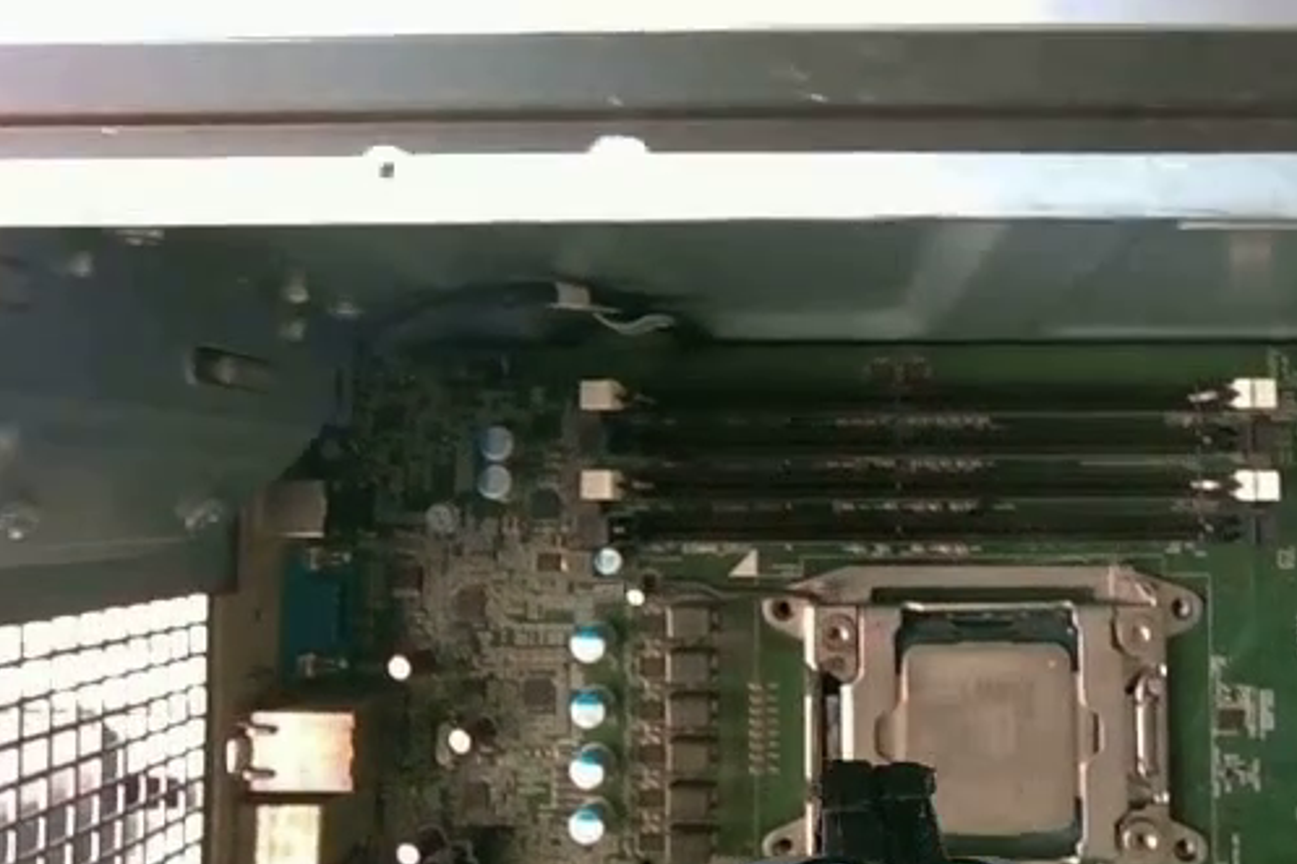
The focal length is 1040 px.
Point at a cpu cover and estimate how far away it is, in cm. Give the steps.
Position in the image: (1126, 721)
Endpoints: (807, 729), (1165, 729)
Size in the image = 1165 - 807 = 358 px
True size ~ 8.2 cm
Depth = focal length * true size / size in the image = 1040 * 8.2 / 358 = 23.8 cm
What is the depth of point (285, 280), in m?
0.18
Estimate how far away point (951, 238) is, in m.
0.17
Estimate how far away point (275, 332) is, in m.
0.18
